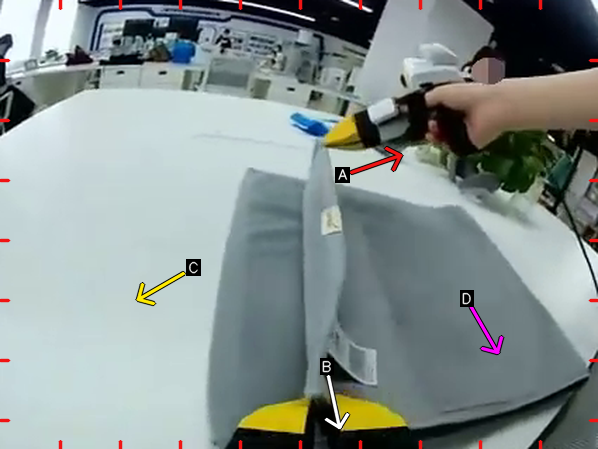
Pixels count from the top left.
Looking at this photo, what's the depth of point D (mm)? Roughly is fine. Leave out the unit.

195

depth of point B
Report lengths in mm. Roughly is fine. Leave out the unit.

75

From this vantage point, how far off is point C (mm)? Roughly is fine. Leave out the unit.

168

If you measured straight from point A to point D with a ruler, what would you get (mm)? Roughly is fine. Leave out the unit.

706

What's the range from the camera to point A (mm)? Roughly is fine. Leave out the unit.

817

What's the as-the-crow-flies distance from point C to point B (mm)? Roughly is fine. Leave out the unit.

150

